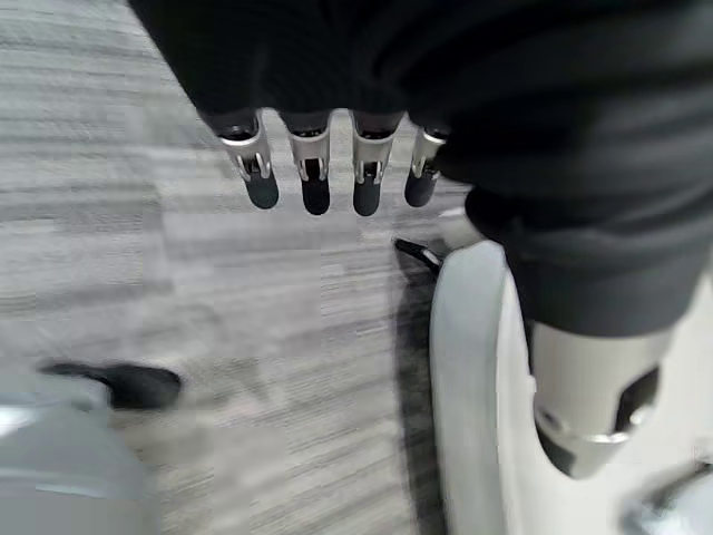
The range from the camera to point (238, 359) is 25 in.
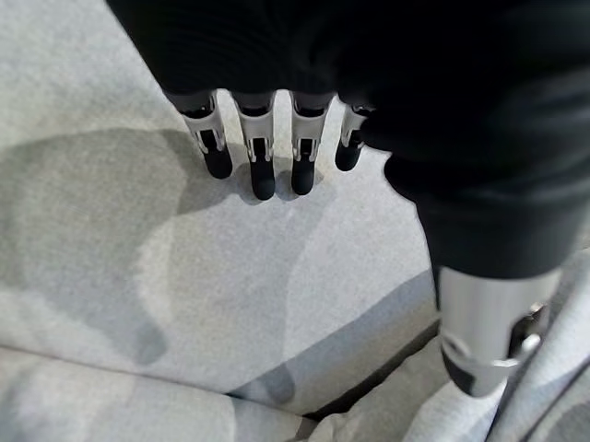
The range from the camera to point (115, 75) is 6 in.
